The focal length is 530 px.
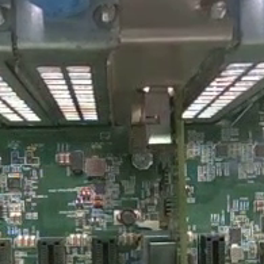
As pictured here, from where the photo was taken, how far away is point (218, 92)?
15.2 centimetres

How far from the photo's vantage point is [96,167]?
0.679ft

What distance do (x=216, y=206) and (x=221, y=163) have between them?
17mm

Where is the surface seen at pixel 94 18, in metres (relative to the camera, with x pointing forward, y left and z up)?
(0.104, 0.007, 0.021)

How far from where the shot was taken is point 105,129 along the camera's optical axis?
0.210 m

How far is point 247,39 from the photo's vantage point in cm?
10.5

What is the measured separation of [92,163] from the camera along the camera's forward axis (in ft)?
0.679

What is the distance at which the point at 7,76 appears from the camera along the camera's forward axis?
123 mm

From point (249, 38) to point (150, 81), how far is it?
0.107 feet

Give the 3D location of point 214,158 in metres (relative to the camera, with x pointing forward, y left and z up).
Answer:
(0.210, -0.032, -0.011)

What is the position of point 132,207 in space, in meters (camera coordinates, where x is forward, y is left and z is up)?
(0.206, 0.000, -0.030)

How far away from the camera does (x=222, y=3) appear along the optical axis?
4.04 inches

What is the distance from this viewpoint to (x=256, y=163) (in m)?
0.210

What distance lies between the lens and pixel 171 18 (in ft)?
0.337
